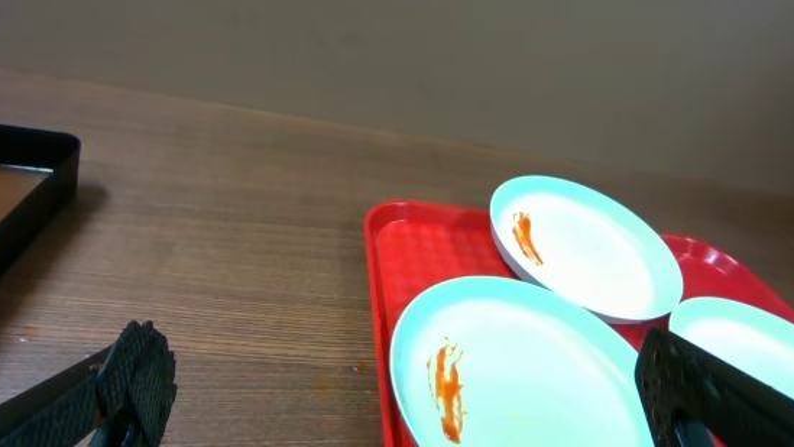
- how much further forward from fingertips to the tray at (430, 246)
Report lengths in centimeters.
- ~28.0 centimetres.
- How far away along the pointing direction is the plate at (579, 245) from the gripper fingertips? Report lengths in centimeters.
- ~31.6 centimetres.
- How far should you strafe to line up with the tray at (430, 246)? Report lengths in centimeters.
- 2.3 centimetres to the right.
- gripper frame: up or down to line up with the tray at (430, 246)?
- Down.
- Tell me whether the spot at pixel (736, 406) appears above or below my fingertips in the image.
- Below.
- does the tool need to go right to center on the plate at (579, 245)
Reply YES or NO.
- YES.
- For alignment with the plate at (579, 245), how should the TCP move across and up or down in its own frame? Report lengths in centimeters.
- 17.1 centimetres to the right, then 18.0 centimetres down.
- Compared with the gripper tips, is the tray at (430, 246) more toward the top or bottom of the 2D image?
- Top.
